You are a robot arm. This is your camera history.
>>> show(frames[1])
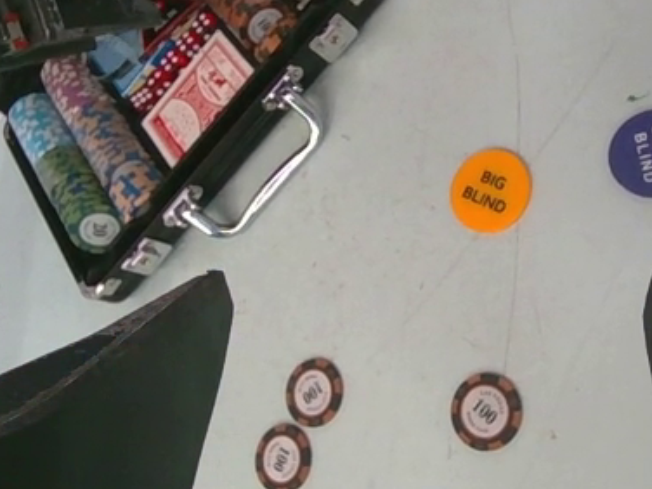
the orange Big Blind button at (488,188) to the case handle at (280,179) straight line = 15 cm
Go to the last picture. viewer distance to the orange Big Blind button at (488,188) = 42 cm
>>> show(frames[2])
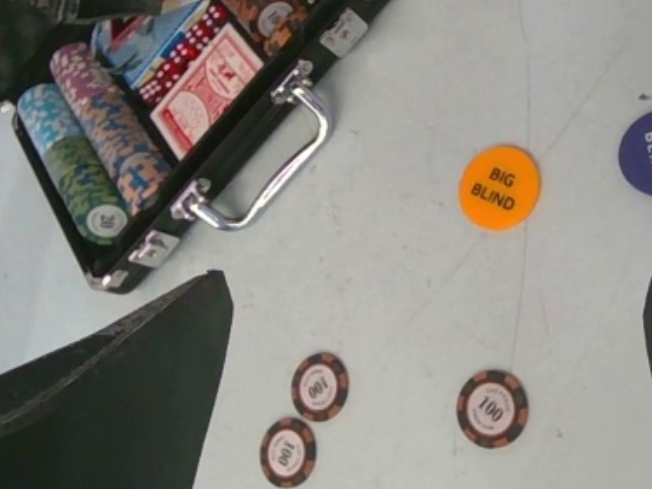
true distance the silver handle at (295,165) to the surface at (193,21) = 15 cm
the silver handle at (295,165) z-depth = 50 cm
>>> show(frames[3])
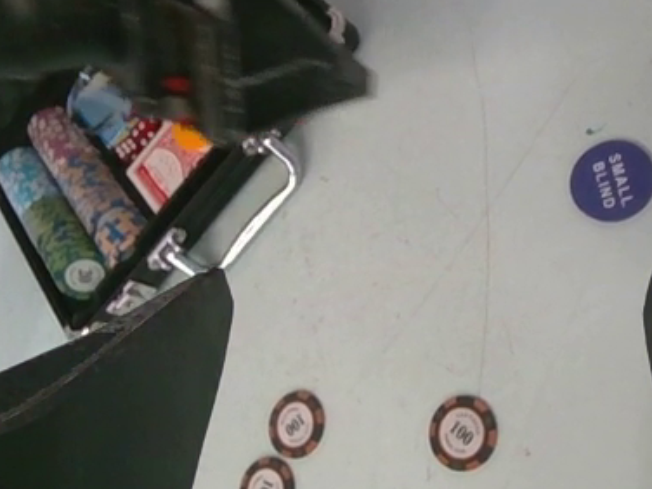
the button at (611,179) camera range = 40 cm
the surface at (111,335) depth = 11 cm
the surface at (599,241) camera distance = 39 cm
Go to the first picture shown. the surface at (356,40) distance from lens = 50 cm
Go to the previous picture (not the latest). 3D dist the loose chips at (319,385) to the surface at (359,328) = 4 cm
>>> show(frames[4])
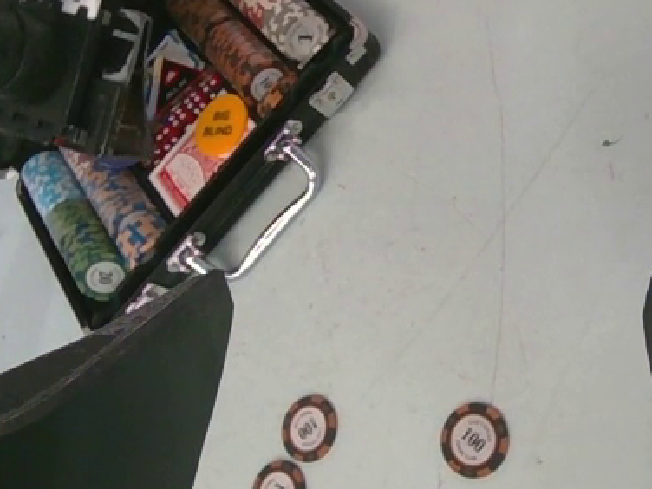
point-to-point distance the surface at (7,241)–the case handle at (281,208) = 31 cm
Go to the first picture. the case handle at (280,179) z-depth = 50 cm
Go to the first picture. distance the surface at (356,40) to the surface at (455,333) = 21 cm
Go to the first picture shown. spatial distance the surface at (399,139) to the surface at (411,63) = 5 cm
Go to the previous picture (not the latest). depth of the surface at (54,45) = 29 cm
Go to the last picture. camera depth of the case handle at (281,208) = 54 cm
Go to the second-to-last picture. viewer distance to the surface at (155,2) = 29 cm
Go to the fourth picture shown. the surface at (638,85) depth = 41 cm
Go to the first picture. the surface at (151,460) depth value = 11 cm
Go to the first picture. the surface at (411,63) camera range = 47 cm
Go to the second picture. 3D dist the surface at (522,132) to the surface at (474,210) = 5 cm
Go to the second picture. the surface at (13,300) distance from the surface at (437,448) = 40 cm
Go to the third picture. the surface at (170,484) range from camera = 12 cm
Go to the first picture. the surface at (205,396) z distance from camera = 14 cm
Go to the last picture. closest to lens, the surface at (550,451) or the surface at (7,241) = The surface at (550,451)
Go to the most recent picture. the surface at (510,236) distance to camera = 43 cm
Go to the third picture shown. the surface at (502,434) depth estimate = 40 cm
